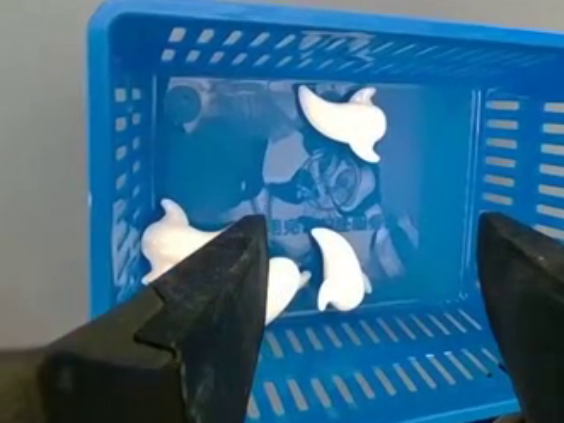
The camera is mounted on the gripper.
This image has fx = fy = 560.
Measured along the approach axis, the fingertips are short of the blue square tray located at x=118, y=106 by 3.1cm.
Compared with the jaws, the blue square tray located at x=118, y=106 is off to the left.
